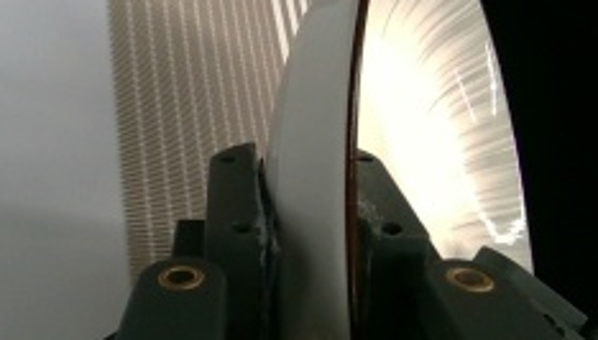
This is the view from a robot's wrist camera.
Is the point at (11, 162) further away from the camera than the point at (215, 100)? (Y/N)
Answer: N
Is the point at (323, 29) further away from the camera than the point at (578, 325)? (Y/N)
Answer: N
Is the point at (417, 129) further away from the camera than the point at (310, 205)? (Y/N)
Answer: Y
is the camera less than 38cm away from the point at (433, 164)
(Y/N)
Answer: Y
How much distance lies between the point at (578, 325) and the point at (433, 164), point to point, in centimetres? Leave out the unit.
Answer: 7
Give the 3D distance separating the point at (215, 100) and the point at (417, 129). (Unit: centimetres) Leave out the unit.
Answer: 11
